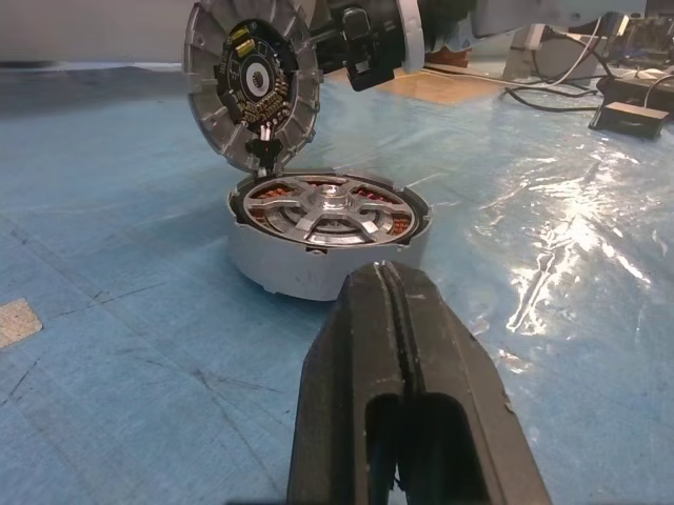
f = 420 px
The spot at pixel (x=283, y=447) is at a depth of 0.118 m.
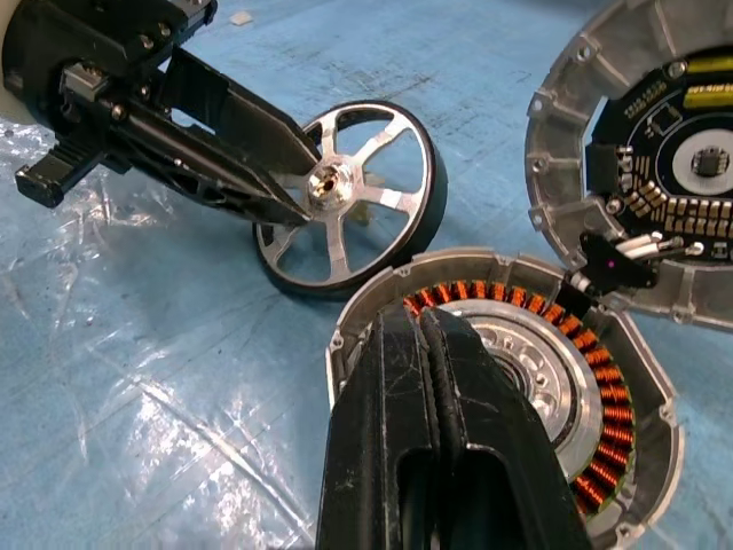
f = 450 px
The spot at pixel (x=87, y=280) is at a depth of 0.196 m.
